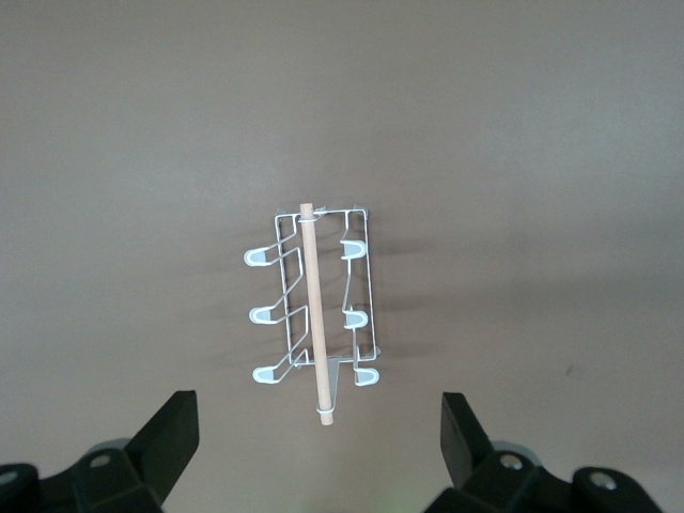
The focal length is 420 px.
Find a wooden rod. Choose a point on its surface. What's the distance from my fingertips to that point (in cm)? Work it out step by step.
Where the fingertips would meet: pixel (319, 417), depth: about 16.4 cm
Wooden rod: pixel (305, 208), depth: about 43.4 cm
Forward = object depth - fingertip depth = 43.4 - 16.4 = 27.0 cm
Right of the fingertips: about -3.2 cm
Down from the fingertips: about -11.7 cm
Total distance = sqrt(forward^2 + right^2 + down^2) = sqrt(27.0^2 + (-3.2)^2 + (-11.7)^2) = 29.6 cm
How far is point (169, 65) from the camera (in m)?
0.587
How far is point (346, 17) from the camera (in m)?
0.570
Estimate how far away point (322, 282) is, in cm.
62.4
